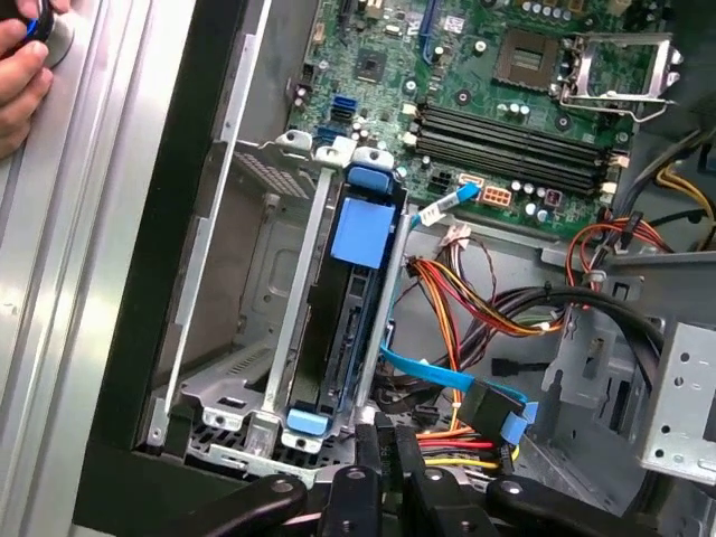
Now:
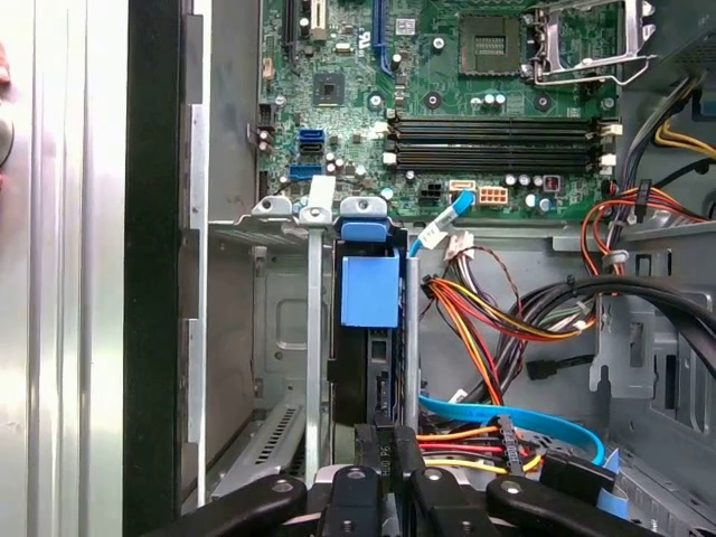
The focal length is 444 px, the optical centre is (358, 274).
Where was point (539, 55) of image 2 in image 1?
[570, 78]
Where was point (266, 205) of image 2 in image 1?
[290, 137]
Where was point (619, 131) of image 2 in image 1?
[625, 164]
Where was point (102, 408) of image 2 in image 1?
[94, 310]
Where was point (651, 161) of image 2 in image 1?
[649, 200]
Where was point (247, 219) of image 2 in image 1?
[270, 147]
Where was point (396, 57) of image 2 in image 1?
[439, 50]
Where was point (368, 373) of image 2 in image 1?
[344, 304]
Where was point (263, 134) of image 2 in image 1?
[301, 92]
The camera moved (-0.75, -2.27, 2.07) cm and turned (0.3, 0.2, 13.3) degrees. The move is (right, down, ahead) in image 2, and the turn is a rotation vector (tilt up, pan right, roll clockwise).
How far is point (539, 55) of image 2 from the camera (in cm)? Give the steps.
Match in image 1: (570, 78)
Lens distortion: small
Without the rotation = (570, 78) rotated by (-0.3, -0.2, -13.3) degrees = (517, 38)
Disparity in x = 517 - 539 = -22 px
Pixels from centre = 517 - 358 = 159 px
Depth = (focal length * move right - pixels from centre * move ahead) / disparity = (444 * (-0.75) - 159 * 2.07) / (-22) = (-333 - 329.13) / (-22) = -662.13 / (-22) = 30.1 cm
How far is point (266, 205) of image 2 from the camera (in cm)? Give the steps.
Match in image 1: (290, 137)
Lens distortion: small
Without the rotation = (290, 137) rotated by (-0.3, -0.2, -13.3) degrees = (259, 159)
Disparity in y = 159 - 205 = -46 px
Pixels from centre = 159 - 274 = -115 px
Depth = (focal length * move down - pixels from centre * move ahead) / disparity = (444 * (-2.27) - (-115) * 2.07) / (-46) = (-1007.88 - (-238.05)) / (-46) = -769.83 / (-46) = 16.7 cm
